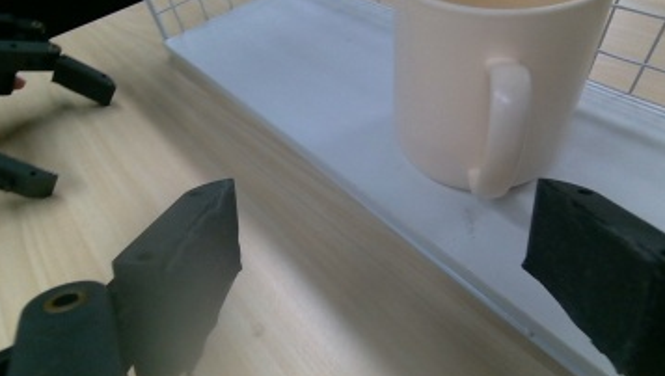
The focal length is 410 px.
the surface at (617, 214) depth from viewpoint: 8 cm
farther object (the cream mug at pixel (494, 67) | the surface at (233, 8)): the surface at (233, 8)
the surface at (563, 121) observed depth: 17 cm
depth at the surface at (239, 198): 23 cm
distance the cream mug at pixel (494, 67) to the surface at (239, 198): 15 cm
